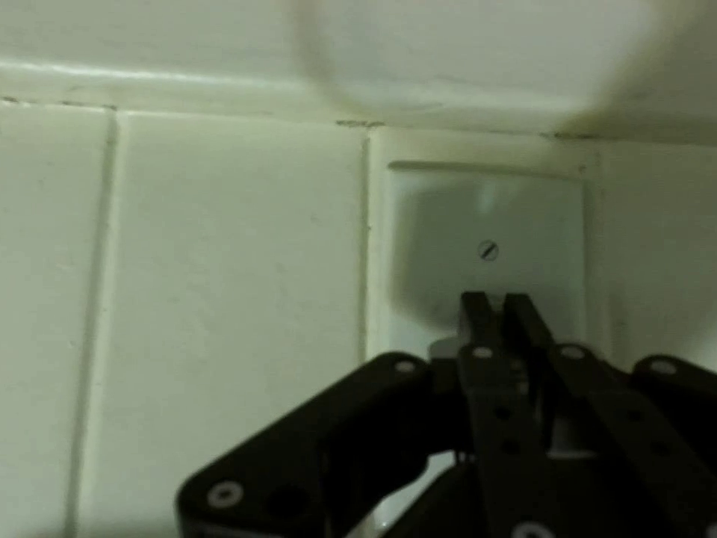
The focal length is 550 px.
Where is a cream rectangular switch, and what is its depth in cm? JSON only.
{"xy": [476, 230], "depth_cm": 18.4}
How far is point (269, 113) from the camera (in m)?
0.18
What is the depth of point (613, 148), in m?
0.20
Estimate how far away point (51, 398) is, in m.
0.16
